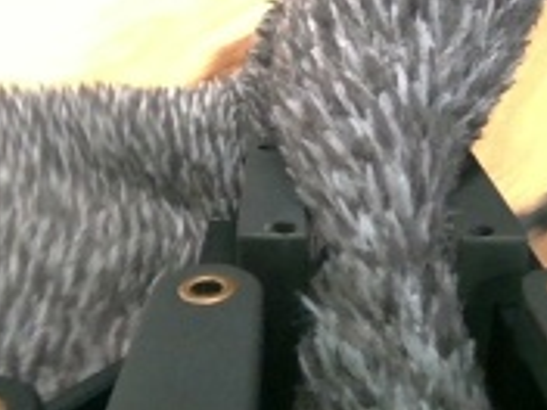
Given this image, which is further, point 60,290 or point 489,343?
point 60,290

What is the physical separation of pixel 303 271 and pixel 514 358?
27 mm

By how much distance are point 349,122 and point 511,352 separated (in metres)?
0.036

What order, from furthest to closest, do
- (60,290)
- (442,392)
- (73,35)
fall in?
(73,35), (60,290), (442,392)

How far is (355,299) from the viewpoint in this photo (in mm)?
81

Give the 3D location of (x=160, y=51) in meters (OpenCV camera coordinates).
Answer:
(-0.056, -0.077, 0.342)

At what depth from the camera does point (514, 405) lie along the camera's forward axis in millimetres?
76

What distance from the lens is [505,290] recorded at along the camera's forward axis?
0.084 meters

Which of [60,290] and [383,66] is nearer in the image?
[383,66]

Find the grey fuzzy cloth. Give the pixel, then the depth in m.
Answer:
[383,119], 0.089 m

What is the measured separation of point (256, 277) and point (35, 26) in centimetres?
30.2

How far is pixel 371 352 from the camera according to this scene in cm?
7.8

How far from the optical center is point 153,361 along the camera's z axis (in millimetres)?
66

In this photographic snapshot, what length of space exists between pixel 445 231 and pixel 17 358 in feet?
0.292

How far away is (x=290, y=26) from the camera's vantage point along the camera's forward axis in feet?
0.332

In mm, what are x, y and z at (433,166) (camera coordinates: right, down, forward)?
(21, -5, 87)

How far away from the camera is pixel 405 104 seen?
0.293 ft

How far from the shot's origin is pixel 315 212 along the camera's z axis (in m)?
0.089
